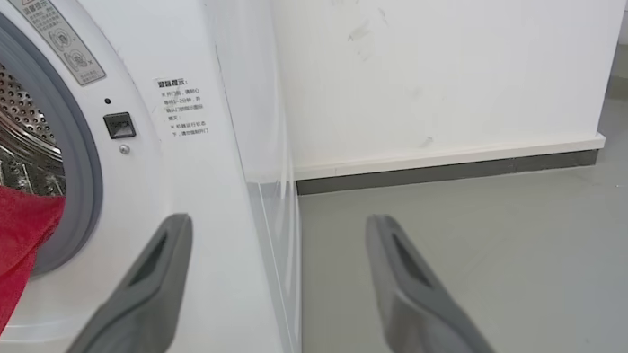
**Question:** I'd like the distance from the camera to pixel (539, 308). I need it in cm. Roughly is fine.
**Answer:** About 75 cm from the camera.

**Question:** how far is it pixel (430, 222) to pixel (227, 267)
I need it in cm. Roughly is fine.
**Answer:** About 64 cm.

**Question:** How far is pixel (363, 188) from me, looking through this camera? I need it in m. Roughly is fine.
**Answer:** About 1.11 m from the camera.

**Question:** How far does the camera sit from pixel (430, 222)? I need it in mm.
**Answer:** Somewhere near 977 mm.

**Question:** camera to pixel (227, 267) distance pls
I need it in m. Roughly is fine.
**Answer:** Estimated at 0.43 m.

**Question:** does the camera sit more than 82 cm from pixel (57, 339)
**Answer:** nope

